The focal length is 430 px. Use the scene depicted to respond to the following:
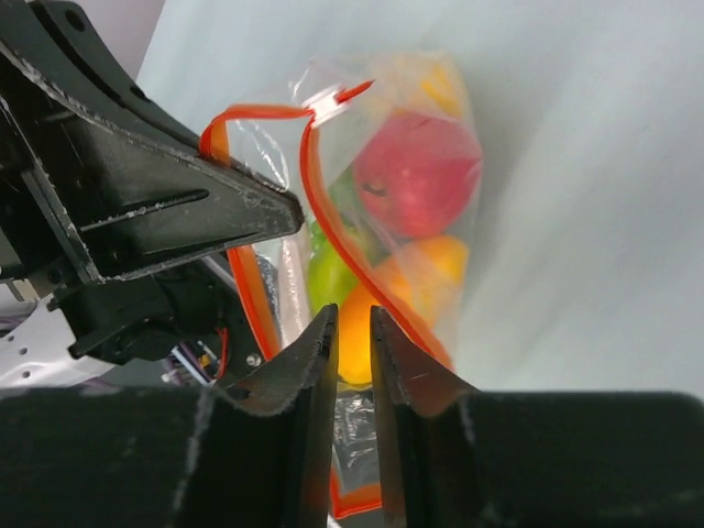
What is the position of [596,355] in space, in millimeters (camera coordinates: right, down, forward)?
(177, 69, 316)

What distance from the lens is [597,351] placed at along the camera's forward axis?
0.315 metres

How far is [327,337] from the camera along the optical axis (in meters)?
0.114

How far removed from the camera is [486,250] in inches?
13.86

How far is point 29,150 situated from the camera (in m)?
0.155

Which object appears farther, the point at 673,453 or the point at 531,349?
the point at 531,349

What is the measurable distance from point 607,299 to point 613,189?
0.080 meters

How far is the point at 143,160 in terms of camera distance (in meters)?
0.169

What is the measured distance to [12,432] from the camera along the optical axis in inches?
1.29

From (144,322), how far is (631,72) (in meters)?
0.429

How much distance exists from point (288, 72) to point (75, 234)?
32.8 cm

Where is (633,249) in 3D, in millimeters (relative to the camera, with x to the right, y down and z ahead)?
(198, -10, 306)

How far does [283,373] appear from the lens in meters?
0.088

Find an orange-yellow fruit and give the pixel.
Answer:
(440,264)

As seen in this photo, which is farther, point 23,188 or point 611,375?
point 611,375

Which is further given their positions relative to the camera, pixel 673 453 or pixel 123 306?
pixel 123 306

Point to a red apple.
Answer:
(424,171)

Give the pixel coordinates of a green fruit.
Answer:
(322, 275)

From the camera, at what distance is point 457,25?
0.364m

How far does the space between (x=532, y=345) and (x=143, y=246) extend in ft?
0.933
